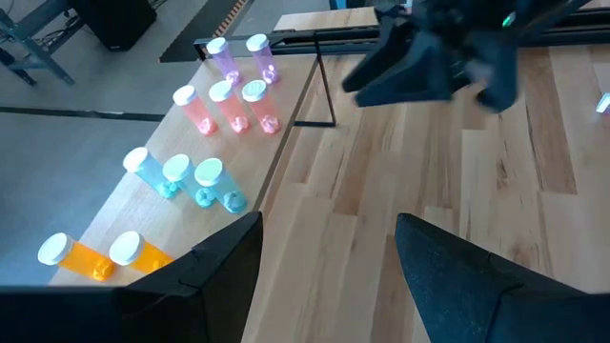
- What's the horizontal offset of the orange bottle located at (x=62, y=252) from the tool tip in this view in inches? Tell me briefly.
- About 8.6 in to the left, I think.
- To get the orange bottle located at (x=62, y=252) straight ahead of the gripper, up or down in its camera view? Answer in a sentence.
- I'd say down.
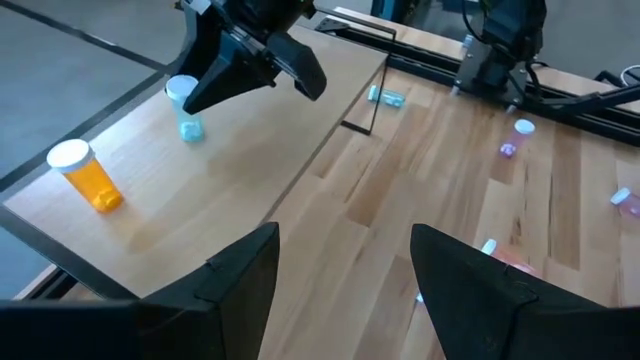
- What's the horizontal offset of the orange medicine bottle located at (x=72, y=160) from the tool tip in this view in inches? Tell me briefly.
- About 7.4 in to the left, I think.
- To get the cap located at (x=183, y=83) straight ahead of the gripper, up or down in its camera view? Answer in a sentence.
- I'd say up.
